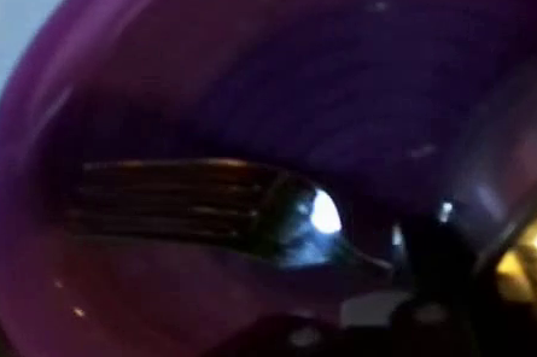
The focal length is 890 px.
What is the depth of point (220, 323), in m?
0.240
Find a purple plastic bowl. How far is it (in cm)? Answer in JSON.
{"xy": [295, 33], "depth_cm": 19.8}
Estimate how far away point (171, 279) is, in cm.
23.0
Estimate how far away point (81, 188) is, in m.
0.206
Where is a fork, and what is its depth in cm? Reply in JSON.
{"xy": [246, 208], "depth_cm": 21.7}
